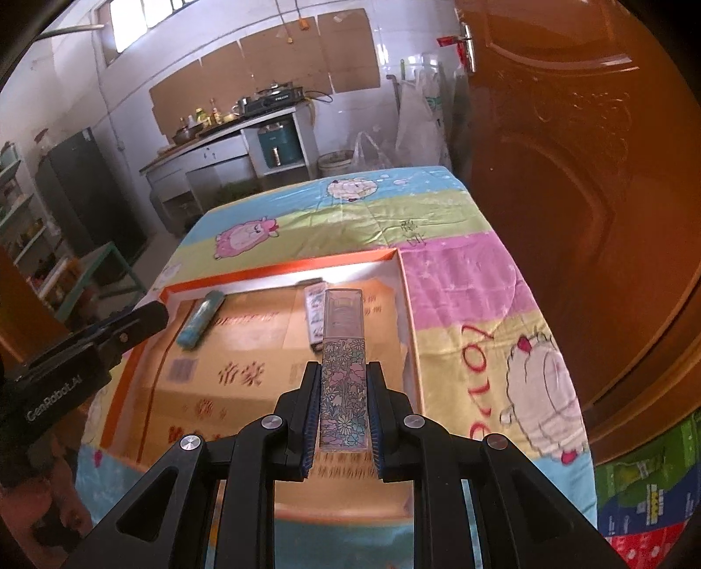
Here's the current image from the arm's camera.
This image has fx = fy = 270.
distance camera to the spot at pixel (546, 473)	12 centimeters
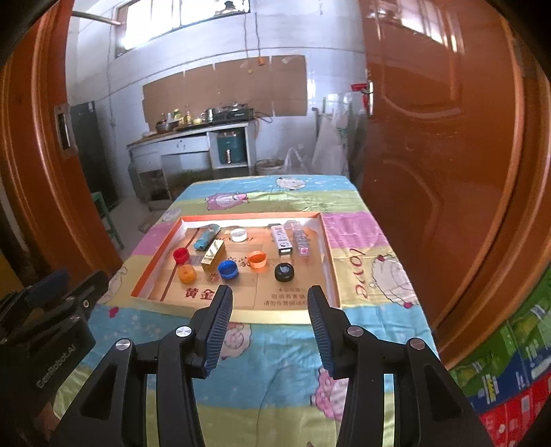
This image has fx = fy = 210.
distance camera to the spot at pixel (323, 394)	18 centimeters
